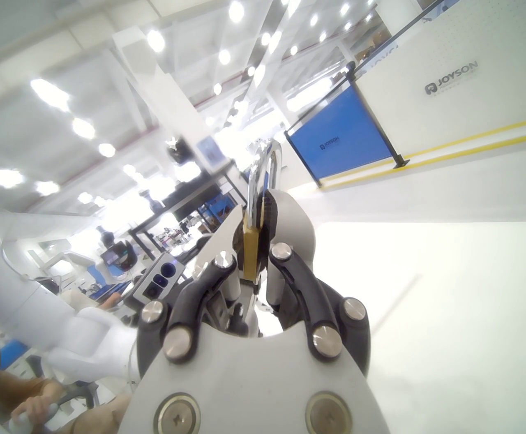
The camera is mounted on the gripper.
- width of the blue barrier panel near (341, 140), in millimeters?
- About 859 millimeters across.
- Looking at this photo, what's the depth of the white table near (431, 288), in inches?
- About 12.3 inches from the camera.
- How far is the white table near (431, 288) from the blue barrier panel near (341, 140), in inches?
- Close to 100.3 inches.
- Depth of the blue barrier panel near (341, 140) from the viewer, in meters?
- About 2.534 meters from the camera.
